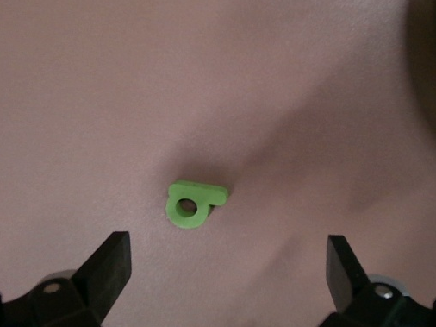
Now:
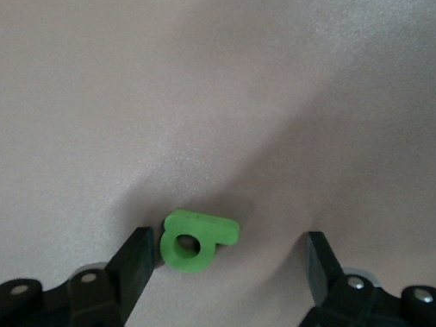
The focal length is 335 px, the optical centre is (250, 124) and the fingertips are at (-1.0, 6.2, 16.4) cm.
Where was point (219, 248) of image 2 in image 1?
[212, 207]
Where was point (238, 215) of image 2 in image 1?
[227, 183]
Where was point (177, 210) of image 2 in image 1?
[178, 180]
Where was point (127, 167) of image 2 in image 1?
[138, 148]
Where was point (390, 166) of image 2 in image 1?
[360, 146]
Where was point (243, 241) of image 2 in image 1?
[232, 203]
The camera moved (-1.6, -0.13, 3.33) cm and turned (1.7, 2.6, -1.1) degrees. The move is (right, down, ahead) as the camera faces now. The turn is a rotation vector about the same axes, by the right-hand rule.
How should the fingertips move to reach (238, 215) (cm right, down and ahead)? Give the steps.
In image 1: (227, 183)
Lens distortion: small
With the camera's turn undone = (227, 183) rotated by (-1.7, -2.6, 1.1) degrees = (210, 193)
Shift in x = 210 − 238 = -28 px
Pixels from centre = 210 − 250 = -40 px
Depth = (focal length × move right − pixels from centre × move ahead) / shift = (335 × (-1.6) − (-40) × 3.33) / (-28) = (-536 − (-133.2)) / (-28) = -402.8 / (-28) = 14.4 cm
Right of the camera = (x − centre x) × depth / focal length = (238 − 250) × 14.4 / 335 = -0.5 cm
Down from the camera = (y − centre y) × depth / focal length = (215 − 124) × 14.4 / 335 = 3.9 cm
Offset = (right, down, depth) − fingertips = (-0.5, 3.9, 14.4) − (-1.0, 6.2, 16.4) = (0.5, -2.3, -2.0) cm
Is that point where the fingertips would close? no
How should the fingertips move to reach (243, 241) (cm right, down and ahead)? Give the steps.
In image 1: (232, 203)
Lens distortion: small
With the camera's turn undone = (232, 203) rotated by (-1.7, -2.6, 1.1) degrees = (215, 213)
Shift in x = 215 − 243 = -28 px
Pixels from centre = 215 − 250 = -35 px
Depth = (focal length × move right − pixels from centre × move ahead) / shift = (335 × (-1.6) − (-35) × 3.33) / (-28) = (-536 − (-116.55)) / (-28) = -419.45 / (-28) = 15.0 cm
Right of the camera = (x − centre x) × depth / focal length = (243 − 250) × 15.0 / 335 = -0.3 cm
Down from the camera = (y − centre y) × depth / focal length = (241 − 124) × 15.0 / 335 = 5.2 cm
Offset = (right, down, depth) − fingertips = (-0.3, 5.2, 15.0) − (-1.0, 6.2, 16.4) = (0.7, -1.0, -1.4) cm
Is that point where the fingertips would close? maybe
